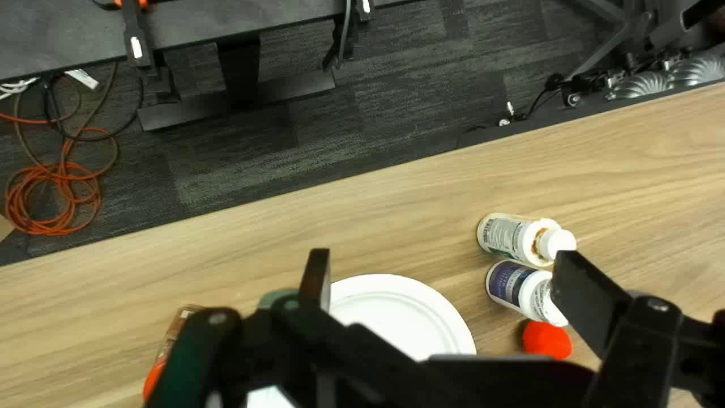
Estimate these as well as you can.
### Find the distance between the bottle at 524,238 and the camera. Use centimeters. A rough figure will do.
I'd say 36 centimeters.

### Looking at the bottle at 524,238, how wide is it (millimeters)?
Around 39 millimeters, I'd say.

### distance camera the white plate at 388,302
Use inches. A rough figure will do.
Estimated at 15 inches.

